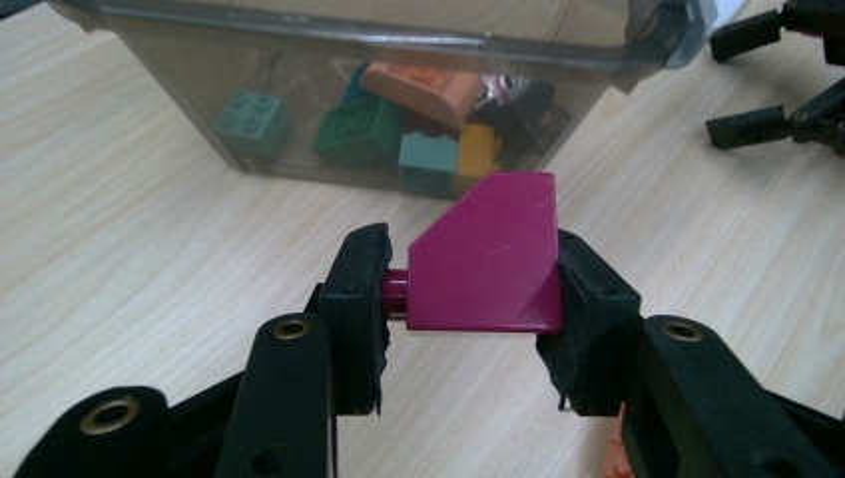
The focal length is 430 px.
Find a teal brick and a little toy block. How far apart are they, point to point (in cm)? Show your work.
Teal brick: at (429, 154), depth ≈ 22.1 cm
Little toy block: at (254, 124), depth ≈ 21.3 cm
Difference across the image ≈ 8.8 cm
Depth difference = 22.1 − 21.3 = 0.8 cm
Straight-line distance = √(difference across the image² + depth difference²) = √(8.8² + 0.8²) = 8.8 cm
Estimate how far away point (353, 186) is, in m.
0.267
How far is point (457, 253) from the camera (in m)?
0.091
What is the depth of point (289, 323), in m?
0.073
